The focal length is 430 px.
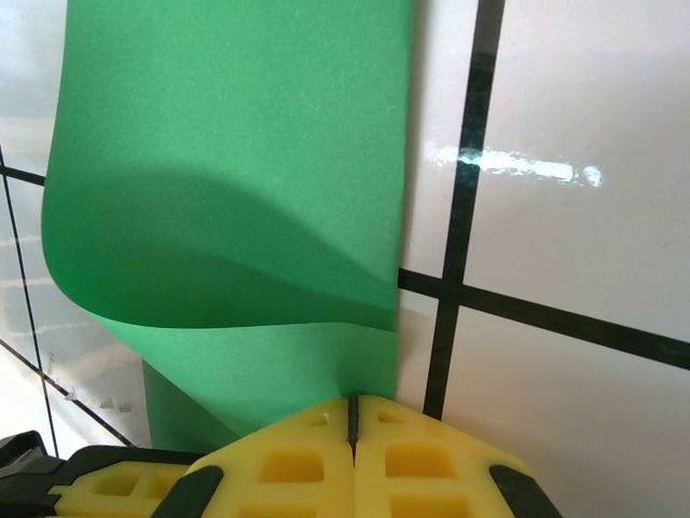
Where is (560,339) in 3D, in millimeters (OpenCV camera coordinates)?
(34, 12, 67)

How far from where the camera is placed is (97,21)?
10.7 cm

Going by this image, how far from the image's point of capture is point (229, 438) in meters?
0.129

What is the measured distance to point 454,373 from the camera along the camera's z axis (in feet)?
0.261

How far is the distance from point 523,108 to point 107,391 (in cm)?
18.0

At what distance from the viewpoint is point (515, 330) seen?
71 millimetres

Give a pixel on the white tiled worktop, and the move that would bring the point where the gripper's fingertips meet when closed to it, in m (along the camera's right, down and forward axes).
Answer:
(561, 216), offset (0.030, -0.041, -0.030)

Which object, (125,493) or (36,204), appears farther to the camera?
(36,204)

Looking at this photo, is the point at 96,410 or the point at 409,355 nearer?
the point at 409,355

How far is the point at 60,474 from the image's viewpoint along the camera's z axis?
0.370 ft

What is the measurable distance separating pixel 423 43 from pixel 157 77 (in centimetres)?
6.7

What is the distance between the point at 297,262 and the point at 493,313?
0.042 m

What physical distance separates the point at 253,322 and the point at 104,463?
0.207ft

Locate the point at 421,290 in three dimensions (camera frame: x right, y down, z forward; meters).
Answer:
(0.014, 0.005, 0.080)

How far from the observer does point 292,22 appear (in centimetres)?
7.9

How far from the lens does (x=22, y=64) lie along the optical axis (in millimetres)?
148

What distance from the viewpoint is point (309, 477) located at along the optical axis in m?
0.072
